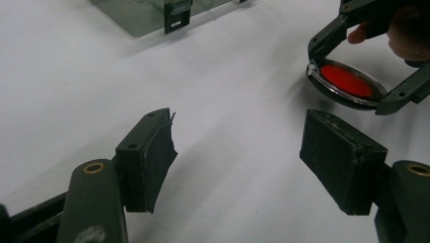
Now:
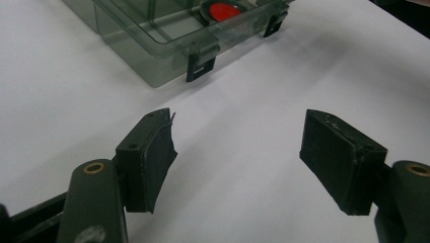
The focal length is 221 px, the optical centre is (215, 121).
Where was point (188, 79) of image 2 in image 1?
[166, 30]
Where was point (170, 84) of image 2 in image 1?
[151, 36]
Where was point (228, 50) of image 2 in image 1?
[204, 12]
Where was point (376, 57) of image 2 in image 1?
hidden
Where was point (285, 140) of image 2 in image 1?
[255, 83]
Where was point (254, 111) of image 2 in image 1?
[227, 60]
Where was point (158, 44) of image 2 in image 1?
out of view
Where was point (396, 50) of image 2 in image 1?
hidden
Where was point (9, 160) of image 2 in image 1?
[10, 84]
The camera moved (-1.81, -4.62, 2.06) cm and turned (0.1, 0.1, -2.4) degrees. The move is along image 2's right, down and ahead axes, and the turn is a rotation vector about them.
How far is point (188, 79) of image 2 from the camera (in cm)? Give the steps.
Match in image 1: (166, 30)
Lens distortion: small
Without the rotation = (166, 30) rotated by (-0.1, -0.1, 2.4) degrees = (169, 28)
Disparity in y = 28 - 79 = -51 px
Pixels from centre = 28 - 121 = -93 px
Depth = (focal length * move down - pixels from centre * move ahead) / disparity = (221 * (-4.62) - (-93) * 2.06) / (-51) = (-1021.02 - (-191.58)) / (-51) = -829.44 / (-51) = 16.3 cm
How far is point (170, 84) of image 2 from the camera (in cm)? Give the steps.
Match in image 1: (151, 36)
Lens distortion: small
Without the rotation = (151, 36) rotated by (-0.1, -0.1, 2.4) degrees = (154, 34)
Disparity in y = 34 - 84 = -50 px
Pixels from centre = 34 - 121 = -87 px
Depth = (focal length * move down - pixels from centre * move ahead) / disparity = (221 * (-4.62) - (-87) * 2.06) / (-50) = (-1021.02 - (-179.22)) / (-50) = -841.8 / (-50) = 16.8 cm
